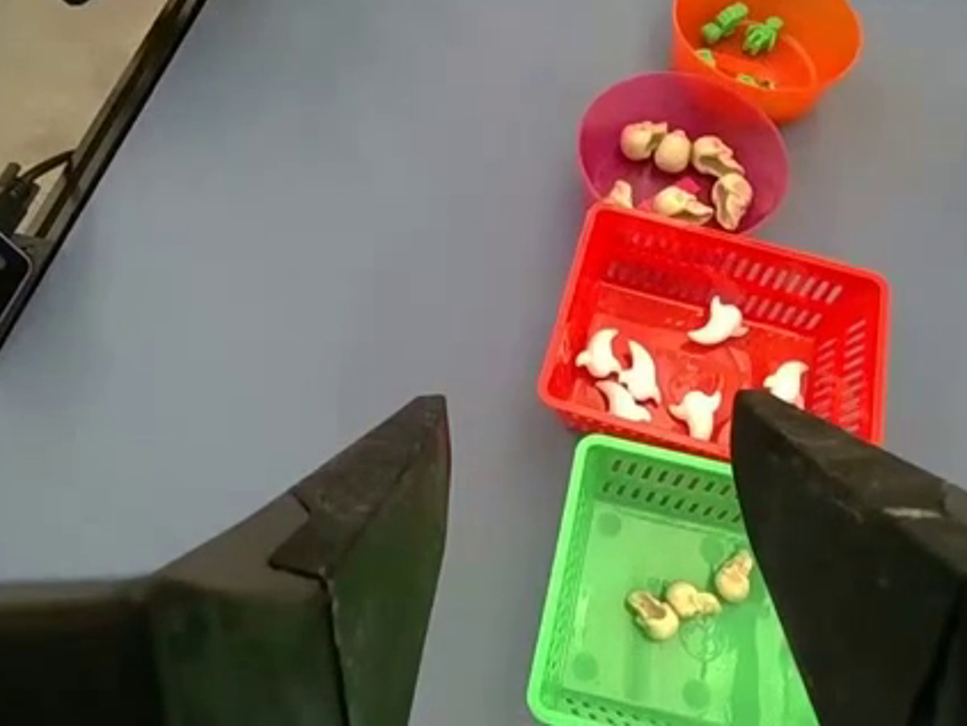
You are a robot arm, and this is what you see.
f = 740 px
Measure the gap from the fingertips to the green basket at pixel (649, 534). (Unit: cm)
26.5 centimetres.
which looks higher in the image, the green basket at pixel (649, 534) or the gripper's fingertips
The gripper's fingertips.
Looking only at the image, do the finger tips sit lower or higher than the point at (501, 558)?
Higher.
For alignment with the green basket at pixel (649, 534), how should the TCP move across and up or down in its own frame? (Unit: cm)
5.1 centimetres right and 16.6 centimetres down.
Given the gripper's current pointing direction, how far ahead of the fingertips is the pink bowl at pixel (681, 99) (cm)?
36.5 centimetres.
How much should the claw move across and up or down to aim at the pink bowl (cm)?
8.5 centimetres right and 2.2 centimetres up.
